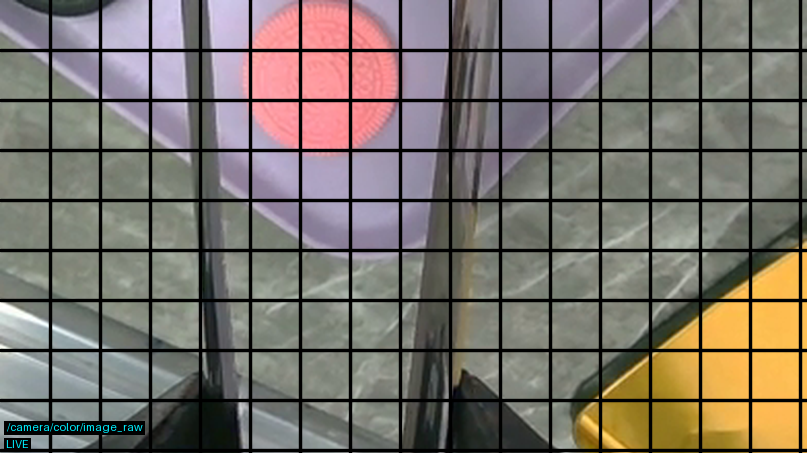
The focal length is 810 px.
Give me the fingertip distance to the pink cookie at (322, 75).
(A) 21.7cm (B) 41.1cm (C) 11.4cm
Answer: C
